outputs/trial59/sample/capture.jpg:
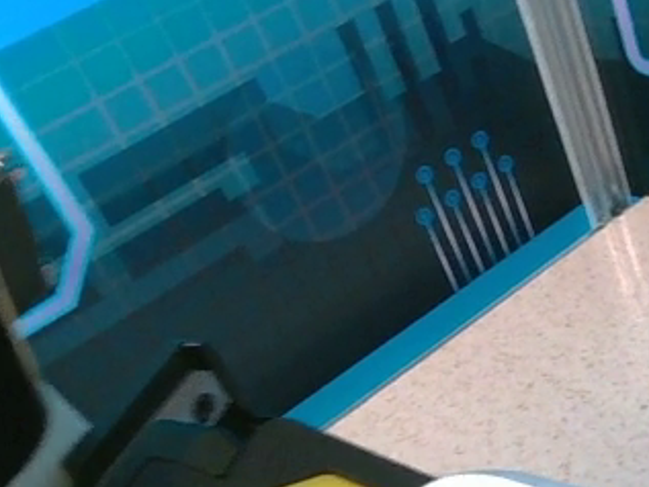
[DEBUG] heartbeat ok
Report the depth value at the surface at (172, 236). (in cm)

72.2

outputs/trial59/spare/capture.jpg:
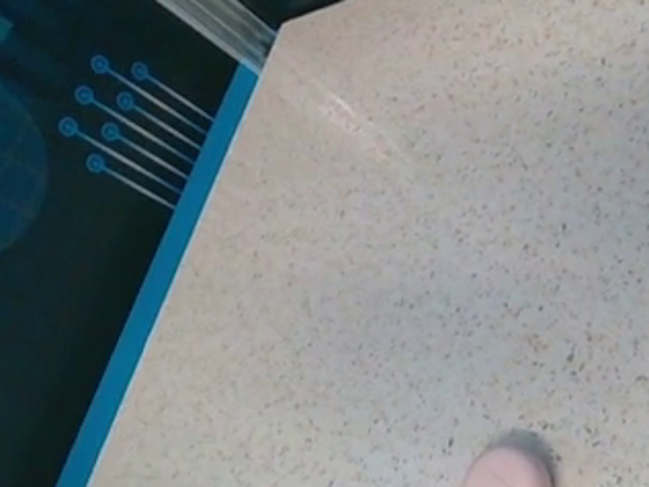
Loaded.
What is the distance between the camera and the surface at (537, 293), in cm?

45.6

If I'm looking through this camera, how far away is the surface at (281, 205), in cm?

70.6

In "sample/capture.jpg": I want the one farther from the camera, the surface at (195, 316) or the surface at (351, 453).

surface at (195, 316)

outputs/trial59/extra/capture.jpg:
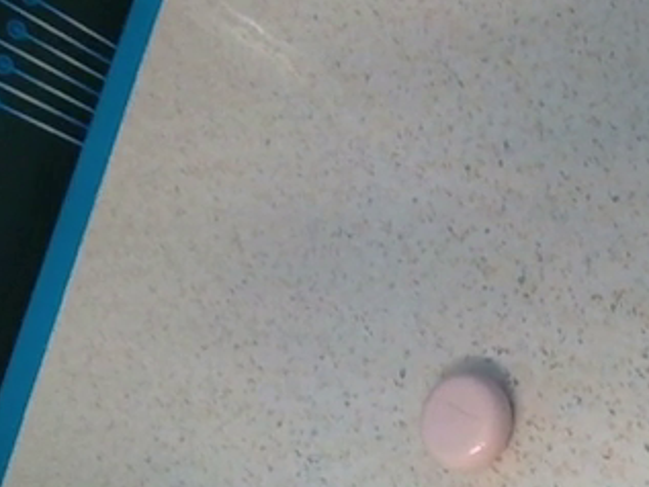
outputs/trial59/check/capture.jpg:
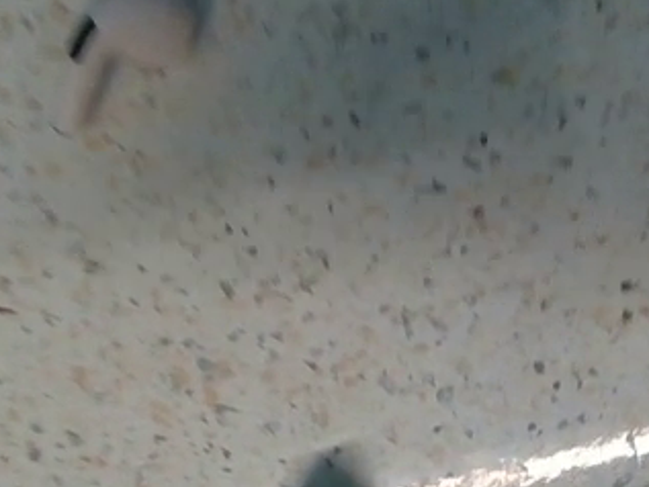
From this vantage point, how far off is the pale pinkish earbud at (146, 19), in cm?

13.1

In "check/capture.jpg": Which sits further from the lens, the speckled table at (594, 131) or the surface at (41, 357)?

surface at (41, 357)

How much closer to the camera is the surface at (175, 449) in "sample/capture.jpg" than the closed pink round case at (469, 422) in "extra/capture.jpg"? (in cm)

24.7

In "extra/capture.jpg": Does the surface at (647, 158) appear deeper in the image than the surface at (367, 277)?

Nope.

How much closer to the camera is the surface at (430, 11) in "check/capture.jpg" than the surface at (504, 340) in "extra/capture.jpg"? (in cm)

27.5

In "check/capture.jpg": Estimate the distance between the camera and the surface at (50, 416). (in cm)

16.3

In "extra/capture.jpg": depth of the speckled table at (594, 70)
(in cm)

42.9

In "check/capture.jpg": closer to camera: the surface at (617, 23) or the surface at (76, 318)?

surface at (617, 23)

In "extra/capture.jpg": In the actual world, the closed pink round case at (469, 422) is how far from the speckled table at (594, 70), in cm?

20.3

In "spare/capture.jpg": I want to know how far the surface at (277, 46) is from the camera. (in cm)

86.7

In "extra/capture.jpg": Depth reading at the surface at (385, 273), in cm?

48.0

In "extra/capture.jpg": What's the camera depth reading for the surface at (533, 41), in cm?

46.6

